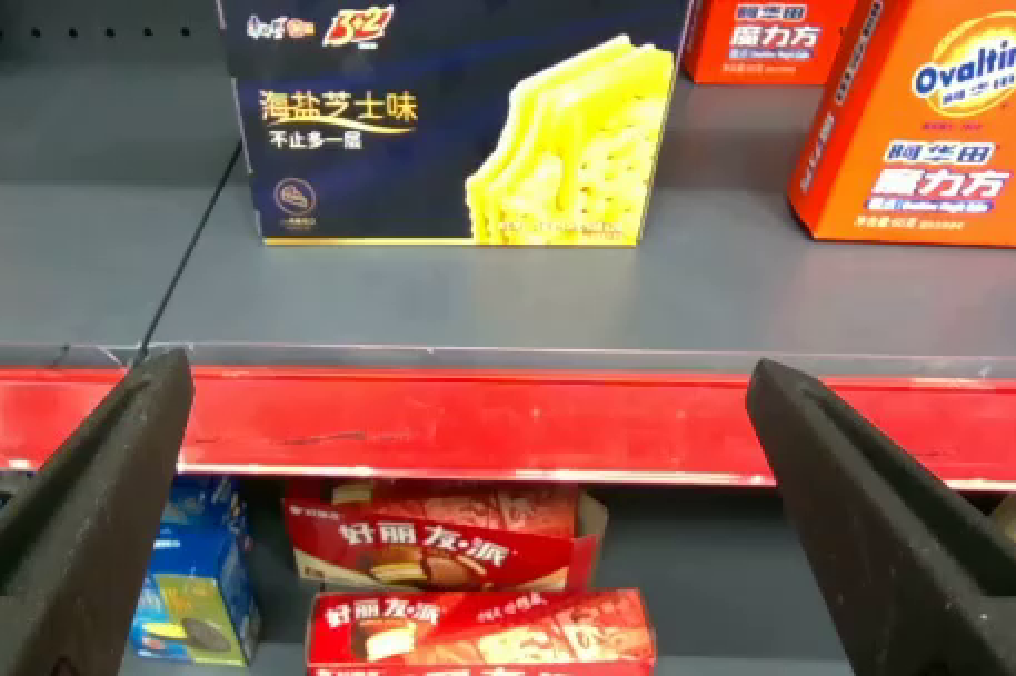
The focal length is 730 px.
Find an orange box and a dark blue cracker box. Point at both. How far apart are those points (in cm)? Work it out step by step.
Orange box: at (983, 112), depth ≈ 27.6 cm
Dark blue cracker box: at (463, 112), depth ≈ 28.2 cm
Gap in the image plane ≈ 19.8 cm
Depth gap = 28.2 - 27.6 = 0.6 cm
Total distance = sqrt(gap in the image plane^2 + depth gap^2) = sqrt(19.8^2 + 0.6^2) = 19.8 cm
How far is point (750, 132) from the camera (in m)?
0.408
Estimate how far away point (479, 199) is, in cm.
30.6
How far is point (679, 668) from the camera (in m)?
0.611
